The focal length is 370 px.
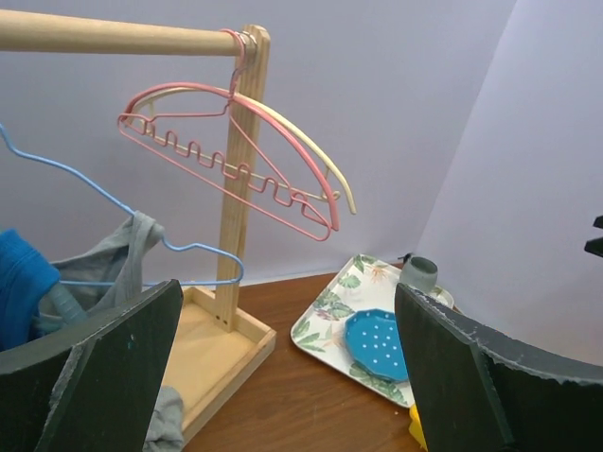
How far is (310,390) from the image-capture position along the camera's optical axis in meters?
0.703

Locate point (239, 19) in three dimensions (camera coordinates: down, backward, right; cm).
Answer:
(-36.3, -64.6, -10.9)

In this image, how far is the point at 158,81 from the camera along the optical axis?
64.4cm

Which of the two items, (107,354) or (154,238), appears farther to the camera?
(154,238)

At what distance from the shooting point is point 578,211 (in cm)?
77.8

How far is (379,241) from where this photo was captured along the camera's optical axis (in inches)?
44.64

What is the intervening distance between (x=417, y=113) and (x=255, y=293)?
23.93 inches

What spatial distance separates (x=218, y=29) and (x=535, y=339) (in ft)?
3.205

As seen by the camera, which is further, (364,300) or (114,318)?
(364,300)

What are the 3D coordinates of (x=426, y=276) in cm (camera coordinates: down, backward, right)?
(13.4, -96.6, 33.0)

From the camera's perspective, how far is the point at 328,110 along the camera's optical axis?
0.817m

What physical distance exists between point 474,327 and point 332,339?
76.0 centimetres

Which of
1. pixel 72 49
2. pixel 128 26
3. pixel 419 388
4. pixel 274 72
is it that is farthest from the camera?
pixel 274 72

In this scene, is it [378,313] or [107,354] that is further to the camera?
[378,313]

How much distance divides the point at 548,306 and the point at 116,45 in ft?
3.196

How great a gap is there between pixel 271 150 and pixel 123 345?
738 millimetres

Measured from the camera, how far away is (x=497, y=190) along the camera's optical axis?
94.8 cm

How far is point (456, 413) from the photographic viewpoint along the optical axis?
8.8 cm

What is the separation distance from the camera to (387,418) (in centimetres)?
68.0

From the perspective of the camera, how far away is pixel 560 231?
81.4cm

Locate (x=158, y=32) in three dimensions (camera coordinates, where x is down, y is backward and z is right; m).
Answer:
(-0.196, -0.373, -0.145)

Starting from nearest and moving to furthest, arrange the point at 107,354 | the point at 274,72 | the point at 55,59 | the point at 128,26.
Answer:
the point at 107,354, the point at 128,26, the point at 55,59, the point at 274,72

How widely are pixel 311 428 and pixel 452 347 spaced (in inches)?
25.02
